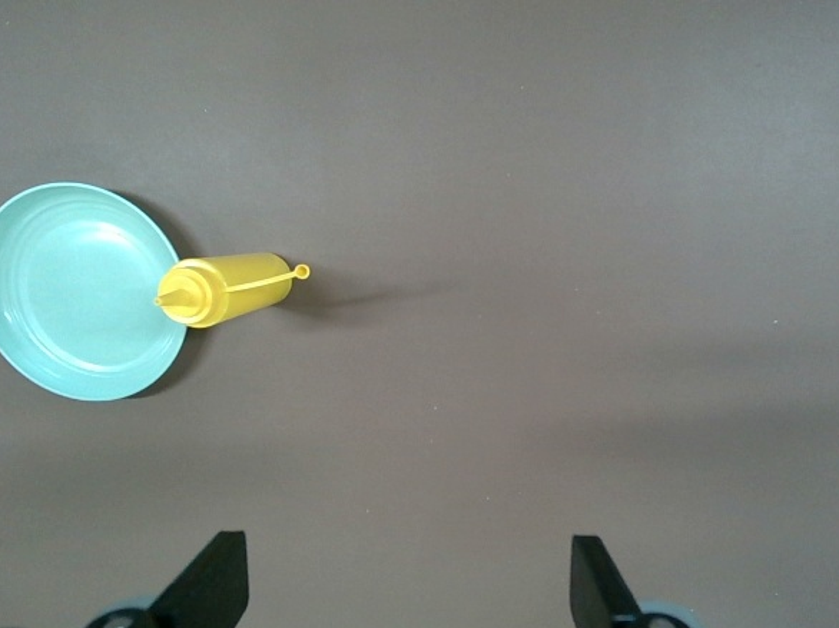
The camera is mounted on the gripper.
In this image, the yellow squeeze bottle sits on the gripper's left.
In the wrist camera image, the vertical offset of the yellow squeeze bottle from the gripper's pointing line is 0.071 m up.
Counting only the direction the gripper points, the yellow squeeze bottle is ahead of the jaw tips by 0.219 m.
